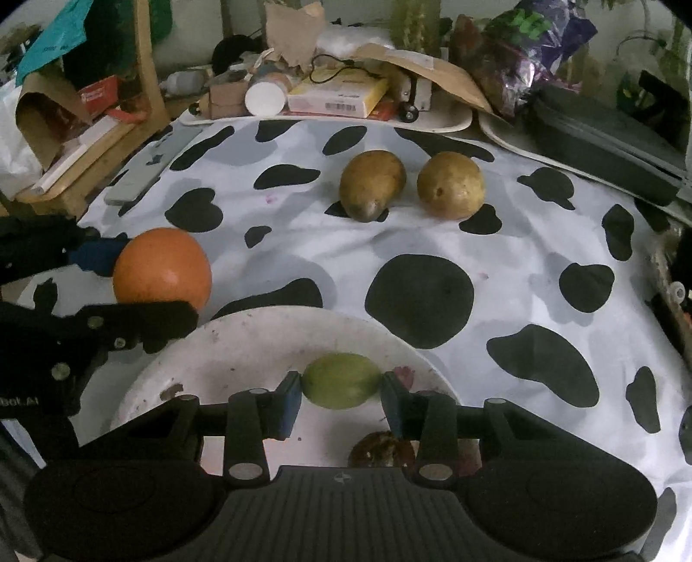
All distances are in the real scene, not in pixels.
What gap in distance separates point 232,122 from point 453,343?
14.47 inches

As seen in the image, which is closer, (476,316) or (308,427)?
(308,427)

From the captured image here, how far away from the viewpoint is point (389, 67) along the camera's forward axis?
1.143ft

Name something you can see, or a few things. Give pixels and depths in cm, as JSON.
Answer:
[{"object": "green fruit", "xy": [341, 381], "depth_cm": 13.8}, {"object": "white plate", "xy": [242, 346], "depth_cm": 18.2}, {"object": "rounder fruit", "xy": [450, 184], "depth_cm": 21.5}, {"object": "elongated fruit", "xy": [371, 184], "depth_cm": 24.0}]

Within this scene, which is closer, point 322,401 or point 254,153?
point 322,401

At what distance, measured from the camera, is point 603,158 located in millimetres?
233

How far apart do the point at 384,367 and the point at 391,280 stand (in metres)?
0.074

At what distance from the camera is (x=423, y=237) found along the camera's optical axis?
240mm

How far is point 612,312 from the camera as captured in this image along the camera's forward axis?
18.6 cm

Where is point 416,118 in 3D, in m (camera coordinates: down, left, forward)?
(-0.223, -0.089, 0.342)

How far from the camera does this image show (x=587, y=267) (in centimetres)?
20.8

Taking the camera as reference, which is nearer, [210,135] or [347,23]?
[210,135]

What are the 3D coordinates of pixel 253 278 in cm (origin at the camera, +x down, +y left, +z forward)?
(-1.7, 6.6, 23.0)

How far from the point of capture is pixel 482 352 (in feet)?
0.604

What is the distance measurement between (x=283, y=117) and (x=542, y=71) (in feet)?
1.079

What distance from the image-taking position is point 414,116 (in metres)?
0.339

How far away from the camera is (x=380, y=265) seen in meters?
0.231

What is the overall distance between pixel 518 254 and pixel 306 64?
1.233ft
